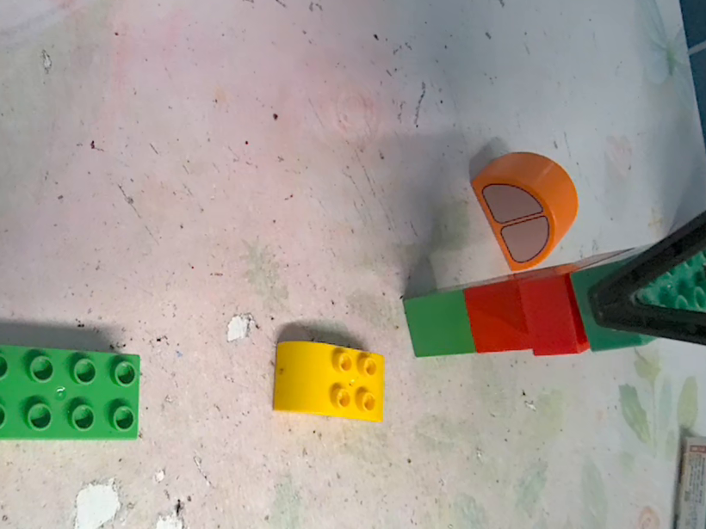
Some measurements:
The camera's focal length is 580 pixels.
Q: is the spot at pixel column 507, row 471 closer than 16 centimetres to the camera
Yes or no?
A: no
Q: depth of the spot at pixel column 66, row 436
In cm, please. Reply in plain English.
A: The camera is separated from the spot at pixel column 66, row 436 by 18.7 centimetres.
Q: How far is the spot at pixel column 74, row 307 from where the picture was taken? In cm, please. Reply in plain English.
A: Along the camera's viewing axis, the spot at pixel column 74, row 307 is 21.5 centimetres out.
Q: Does the spot at pixel column 186, row 248 fall at a range of less than 36 centimetres from the camera? Yes or no?
A: yes
Q: The spot at pixel column 163, row 168 — depth? In cm, please. Reply in plain English.
A: The scene depth at the spot at pixel column 163, row 168 is 25.4 centimetres.
Q: what depth is the spot at pixel column 398, row 442 at
In cm, please. Reply in plain English.
A: The spot at pixel column 398, row 442 sits 32.8 centimetres from the camera.
Q: I want to know how far the spot at pixel column 539, row 58 is from the camera. In cm, please. Reply in plain English.
A: The distance between the camera and the spot at pixel column 539, row 58 comes out to 48.3 centimetres.
